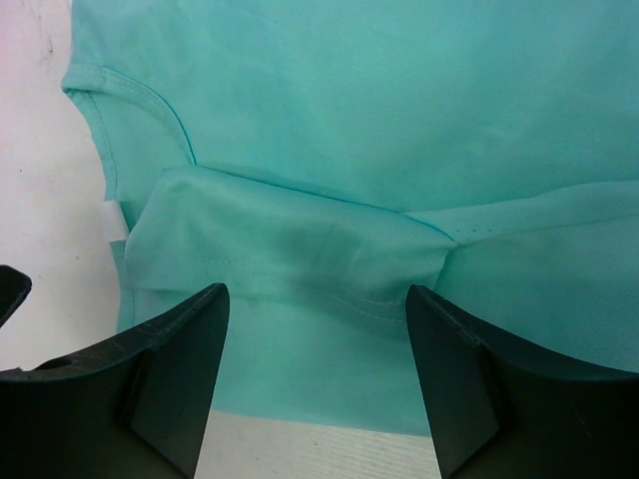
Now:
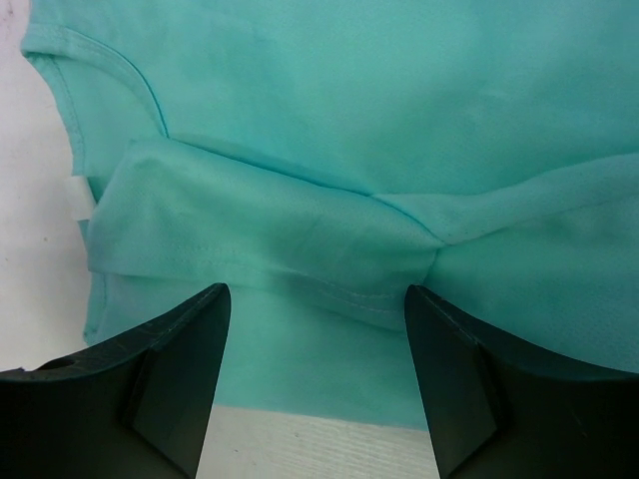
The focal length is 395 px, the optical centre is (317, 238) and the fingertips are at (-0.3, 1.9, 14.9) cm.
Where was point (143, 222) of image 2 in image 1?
[176, 239]
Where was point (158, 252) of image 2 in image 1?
[189, 268]
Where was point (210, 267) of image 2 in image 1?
[239, 280]
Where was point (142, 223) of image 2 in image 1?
[175, 240]
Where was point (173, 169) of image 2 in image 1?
[203, 190]
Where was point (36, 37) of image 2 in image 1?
[76, 76]
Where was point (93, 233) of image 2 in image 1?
[129, 251]
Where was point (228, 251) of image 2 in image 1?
[255, 264]
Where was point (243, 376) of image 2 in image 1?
[264, 388]
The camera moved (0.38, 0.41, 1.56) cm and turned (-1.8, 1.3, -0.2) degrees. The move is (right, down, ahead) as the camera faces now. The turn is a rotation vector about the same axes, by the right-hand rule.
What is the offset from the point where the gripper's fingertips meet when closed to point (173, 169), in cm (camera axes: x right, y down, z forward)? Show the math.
Match in image 1: (203, 190)
Lens distortion: small
Corrected for the turn = (203, 190) rotated by (1.8, -1.3, 0.2) degrees = (193, 177)
Disparity in x = 193 - 173 = 20 px
Pixels from centre = 193 - 317 = -124 px
Depth = (focal length * move right - pixels from centre * move ahead) / disparity = (395 * 0.38 - (-124) * 1.56) / 20 = (150.1 - (-193.44)) / 20 = 343.54 / 20 = 17.2 cm
Right of the camera = (x - centre x) * depth / focal length = (173 - 317) * 17.2 / 395 = -6.3 cm
Down from the camera = (y - centre y) * depth / focal length = (169 - 238) * 17.2 / 395 = -3.0 cm
Offset = (right, down, depth) - fingertips = (-6.3, -3.0, 17.2) - (-0.3, 1.9, 14.9) = (-6.0, -4.9, 2.3) cm
Would the fingertips close on that exact spot? no
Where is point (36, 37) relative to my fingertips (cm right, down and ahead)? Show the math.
Match in image 1: (76, 76)
Lens distortion: small
Corrected for the turn = (76, 76) rotated by (1.8, -1.3, 0.2) degrees = (61, 58)
Disparity in x = 61 - 36 = 25 px
Pixels from centre = 61 - 317 = -256 px
Depth = (focal length * move right - pixels from centre * move ahead) / disparity = (395 * 0.38 - (-256) * 1.56) / 25 = (150.1 - (-399.36)) / 25 = 549.46 / 25 = 22.0 cm
Right of the camera ~ -15.9 cm
Down from the camera ~ -11.4 cm
Offset = (right, down, depth) - fingertips = (-15.9, -11.4, 22.0) - (-0.3, 1.9, 14.9) = (-15.6, -13.3, 7.1) cm
Would the fingertips close on that exact spot? no
